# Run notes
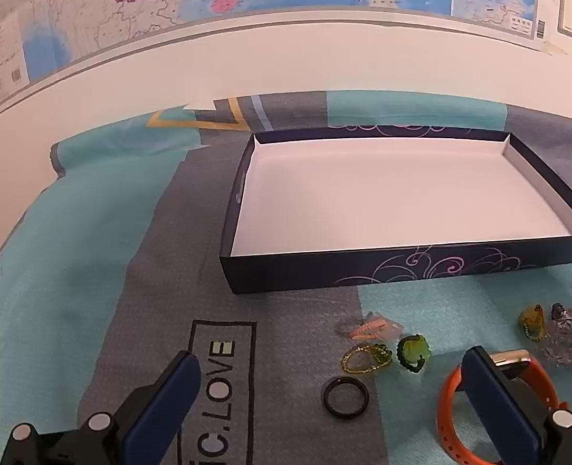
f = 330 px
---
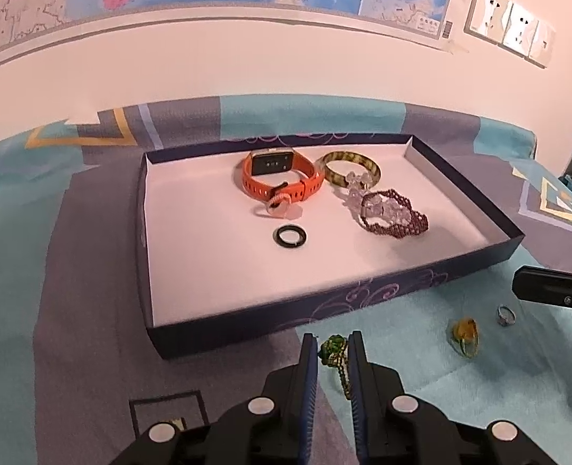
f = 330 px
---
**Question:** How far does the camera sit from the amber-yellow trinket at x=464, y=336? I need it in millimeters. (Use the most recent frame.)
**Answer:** 177 mm

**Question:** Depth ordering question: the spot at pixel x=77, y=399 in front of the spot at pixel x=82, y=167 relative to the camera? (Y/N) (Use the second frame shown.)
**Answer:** Y

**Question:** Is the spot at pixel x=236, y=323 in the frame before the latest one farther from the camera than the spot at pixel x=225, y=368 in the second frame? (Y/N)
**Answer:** Y

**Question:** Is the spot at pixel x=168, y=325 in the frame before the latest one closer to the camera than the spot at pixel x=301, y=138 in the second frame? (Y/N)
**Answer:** Y

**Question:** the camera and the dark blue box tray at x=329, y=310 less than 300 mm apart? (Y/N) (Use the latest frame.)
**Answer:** Y

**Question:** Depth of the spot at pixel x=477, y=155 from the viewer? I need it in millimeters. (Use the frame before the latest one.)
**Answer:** 316 mm

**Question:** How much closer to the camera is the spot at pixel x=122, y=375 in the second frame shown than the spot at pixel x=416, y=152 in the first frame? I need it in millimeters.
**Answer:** 173 mm

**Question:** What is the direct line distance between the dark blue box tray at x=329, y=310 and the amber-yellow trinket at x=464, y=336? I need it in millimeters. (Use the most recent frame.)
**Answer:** 91 mm

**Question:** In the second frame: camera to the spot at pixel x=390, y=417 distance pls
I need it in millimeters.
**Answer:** 68 mm

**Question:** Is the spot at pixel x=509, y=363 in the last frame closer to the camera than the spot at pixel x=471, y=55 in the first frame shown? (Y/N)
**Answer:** Y

